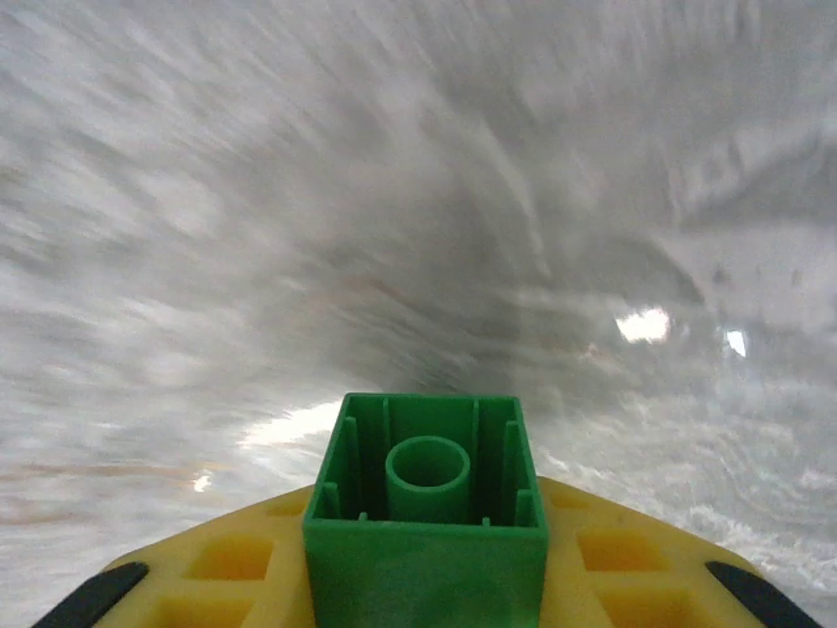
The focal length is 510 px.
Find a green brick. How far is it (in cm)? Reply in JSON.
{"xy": [424, 505], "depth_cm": 7.7}
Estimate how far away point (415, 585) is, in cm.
6.9
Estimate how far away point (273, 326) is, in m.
0.107
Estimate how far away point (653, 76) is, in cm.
8.3
